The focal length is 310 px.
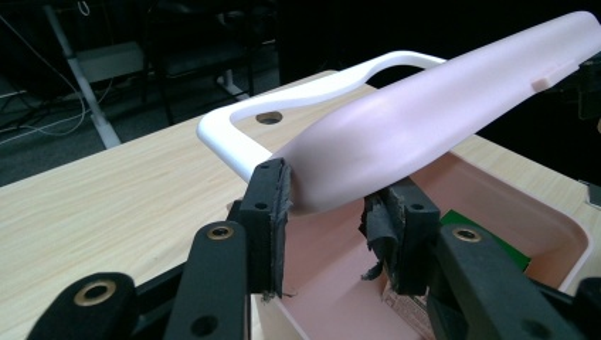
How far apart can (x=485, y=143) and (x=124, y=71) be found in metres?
1.584

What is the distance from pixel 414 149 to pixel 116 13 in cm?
187.3

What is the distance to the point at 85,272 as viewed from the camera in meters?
0.327

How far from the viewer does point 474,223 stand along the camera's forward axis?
285 mm

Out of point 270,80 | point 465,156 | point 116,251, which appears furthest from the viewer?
point 270,80

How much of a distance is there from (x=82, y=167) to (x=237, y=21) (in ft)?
3.879

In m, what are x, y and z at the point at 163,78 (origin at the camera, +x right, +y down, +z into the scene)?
(-0.537, -0.360, 1.202)

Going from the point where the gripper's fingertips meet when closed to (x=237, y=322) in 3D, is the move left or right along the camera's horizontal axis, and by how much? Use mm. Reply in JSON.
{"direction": "left", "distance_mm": 19}

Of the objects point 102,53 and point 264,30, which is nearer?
point 102,53

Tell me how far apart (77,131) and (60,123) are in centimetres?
12.7

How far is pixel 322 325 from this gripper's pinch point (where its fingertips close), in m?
0.224

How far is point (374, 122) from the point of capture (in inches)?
3.51

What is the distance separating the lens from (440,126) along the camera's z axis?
0.319ft

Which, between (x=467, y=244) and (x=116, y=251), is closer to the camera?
(x=467, y=244)

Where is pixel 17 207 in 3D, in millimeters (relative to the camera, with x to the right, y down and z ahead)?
(-364, 48, 393)

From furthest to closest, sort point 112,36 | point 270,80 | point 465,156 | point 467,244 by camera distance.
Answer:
point 270,80 → point 112,36 → point 465,156 → point 467,244

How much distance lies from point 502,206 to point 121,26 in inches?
72.91

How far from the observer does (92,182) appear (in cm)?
43.1

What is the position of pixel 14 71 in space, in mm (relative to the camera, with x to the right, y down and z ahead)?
(-1399, -484, 1498)

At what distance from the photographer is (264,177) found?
9.1 cm

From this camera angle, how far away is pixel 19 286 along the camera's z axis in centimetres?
31.4

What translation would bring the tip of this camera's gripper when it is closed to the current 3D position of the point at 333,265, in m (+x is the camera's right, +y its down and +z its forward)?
(0.026, 0.096, 0.219)

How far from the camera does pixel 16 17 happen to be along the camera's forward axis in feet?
4.400

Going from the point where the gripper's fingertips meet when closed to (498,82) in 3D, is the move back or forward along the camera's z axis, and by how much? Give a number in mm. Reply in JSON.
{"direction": "forward", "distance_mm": 19}

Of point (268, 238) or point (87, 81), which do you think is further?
point (87, 81)

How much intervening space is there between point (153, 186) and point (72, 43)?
59.89 inches

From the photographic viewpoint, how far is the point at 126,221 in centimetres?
37.9
